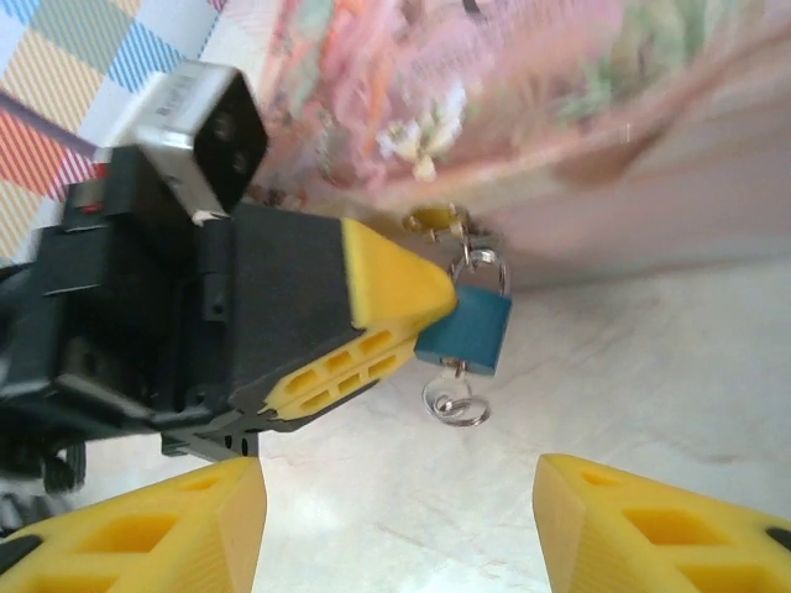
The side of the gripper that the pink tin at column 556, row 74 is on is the right.
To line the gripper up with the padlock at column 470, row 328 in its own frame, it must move 0.2cm up.
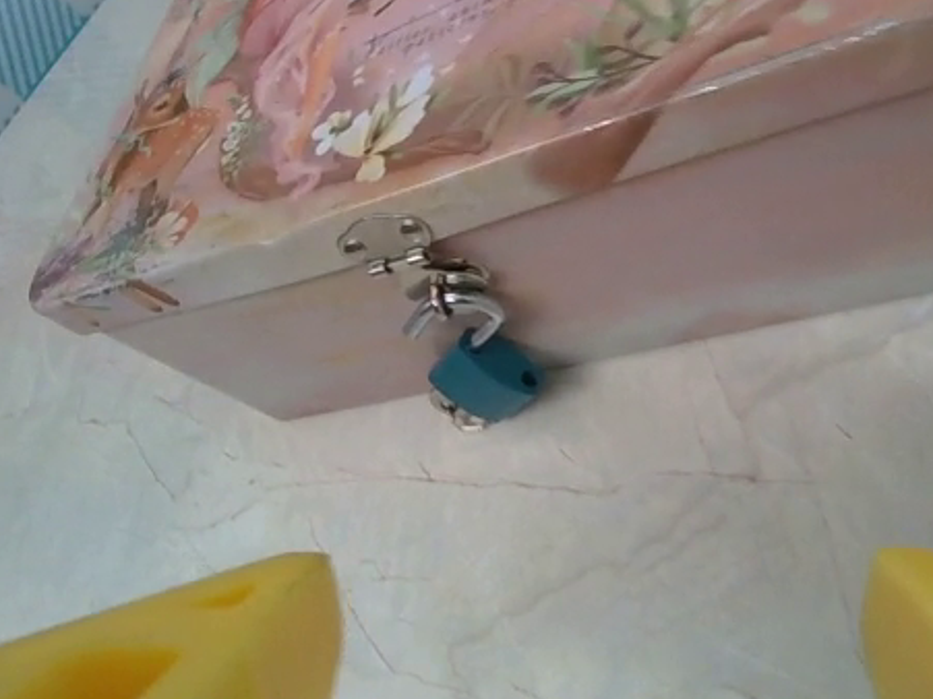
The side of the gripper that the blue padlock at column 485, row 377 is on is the left.
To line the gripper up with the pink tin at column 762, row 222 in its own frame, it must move 1.1cm up.
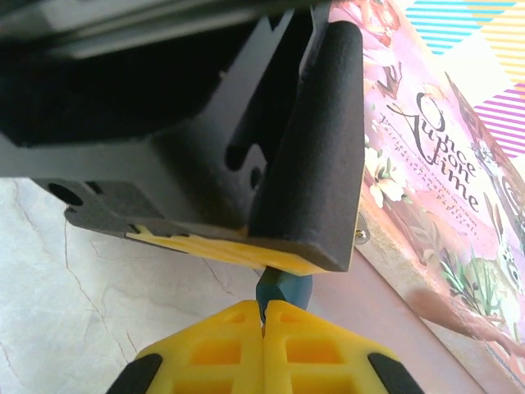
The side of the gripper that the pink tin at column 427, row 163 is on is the right.
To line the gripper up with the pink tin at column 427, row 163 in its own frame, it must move 2.0cm up.
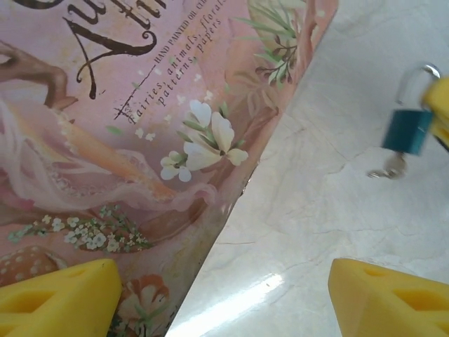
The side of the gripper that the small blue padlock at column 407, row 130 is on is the right.
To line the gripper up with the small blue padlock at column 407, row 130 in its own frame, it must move 2.5cm up.
